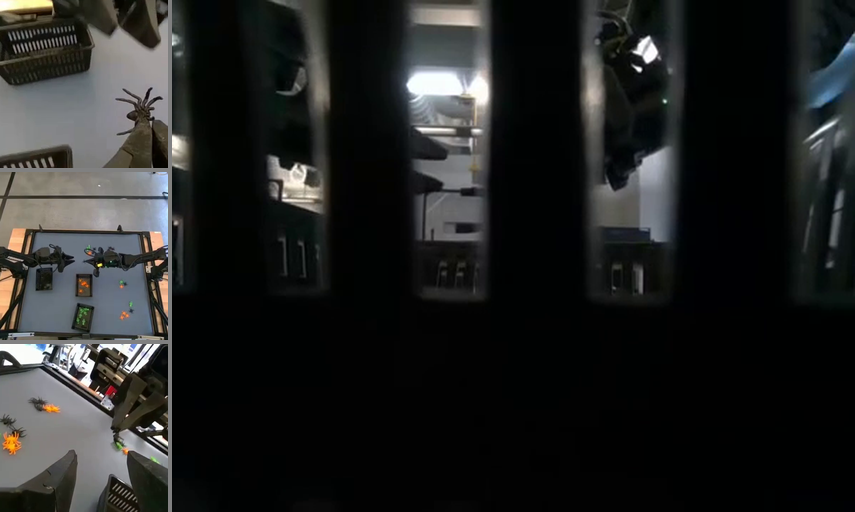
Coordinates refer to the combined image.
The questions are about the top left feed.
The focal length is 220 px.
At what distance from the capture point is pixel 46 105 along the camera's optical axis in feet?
1.106

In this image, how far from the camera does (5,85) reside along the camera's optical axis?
1.256ft

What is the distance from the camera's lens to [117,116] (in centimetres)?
30.1

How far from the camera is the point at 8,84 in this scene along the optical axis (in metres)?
0.372

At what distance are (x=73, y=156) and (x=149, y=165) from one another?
21.8 cm

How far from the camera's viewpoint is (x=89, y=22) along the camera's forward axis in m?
0.162

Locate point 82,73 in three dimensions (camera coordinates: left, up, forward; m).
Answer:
(0.001, 0.018, 0.383)

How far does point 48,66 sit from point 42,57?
0.020 meters

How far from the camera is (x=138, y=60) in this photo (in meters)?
0.390

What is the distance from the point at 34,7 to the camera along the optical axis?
56.0 centimetres

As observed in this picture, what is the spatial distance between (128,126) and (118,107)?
3.6 centimetres

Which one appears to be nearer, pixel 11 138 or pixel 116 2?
pixel 116 2

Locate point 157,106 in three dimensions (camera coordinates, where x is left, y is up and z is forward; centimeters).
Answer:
(-10.5, -3.2, 30.4)

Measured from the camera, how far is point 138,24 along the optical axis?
0.605ft

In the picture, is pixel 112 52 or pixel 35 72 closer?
pixel 35 72

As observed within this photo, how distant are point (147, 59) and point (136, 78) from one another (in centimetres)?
5.7

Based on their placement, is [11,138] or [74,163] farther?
[11,138]
